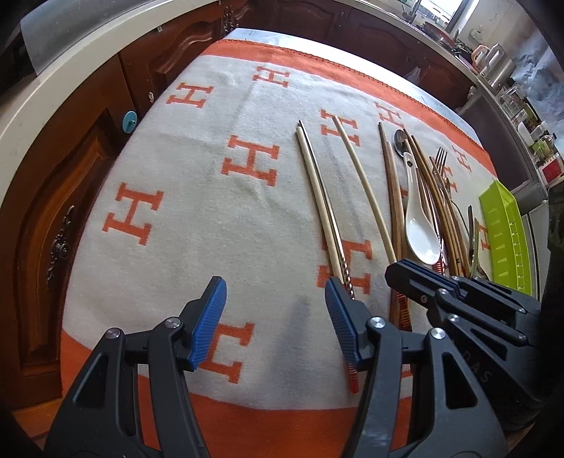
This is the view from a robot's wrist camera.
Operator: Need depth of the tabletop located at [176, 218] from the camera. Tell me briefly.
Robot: Depth: 14.9 centimeters.
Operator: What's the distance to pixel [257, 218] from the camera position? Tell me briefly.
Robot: Its depth is about 16.1 centimeters.
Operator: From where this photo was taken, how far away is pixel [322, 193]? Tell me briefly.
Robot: 17.7 centimeters, roughly.
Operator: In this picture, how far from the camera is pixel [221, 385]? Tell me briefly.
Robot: That's 11.1 centimeters.
